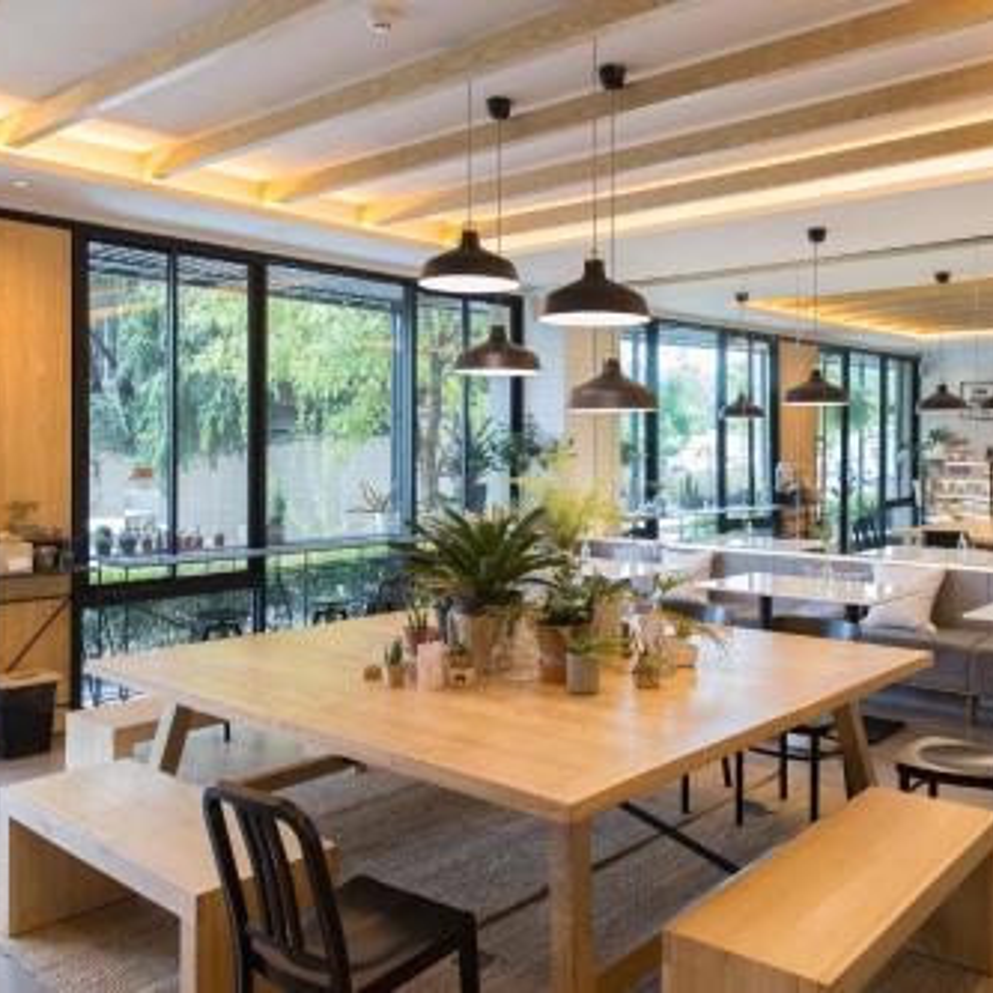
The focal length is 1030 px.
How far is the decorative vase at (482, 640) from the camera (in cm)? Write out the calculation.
Edge pixels: (480, 612), (480, 676)
Actual size ≈ 20.5 cm
Size in the image = 676 - 612 = 64 px
Depth = focal length · actual size / size in the image = 1030 · 20.5 / 64 = 329.9 cm
